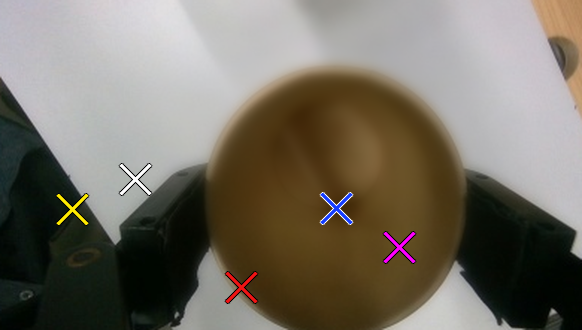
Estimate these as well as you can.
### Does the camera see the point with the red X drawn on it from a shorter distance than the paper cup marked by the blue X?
yep

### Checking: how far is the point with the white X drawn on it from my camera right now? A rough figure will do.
Looks like 35cm.

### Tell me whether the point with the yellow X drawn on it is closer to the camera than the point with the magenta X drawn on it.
nope

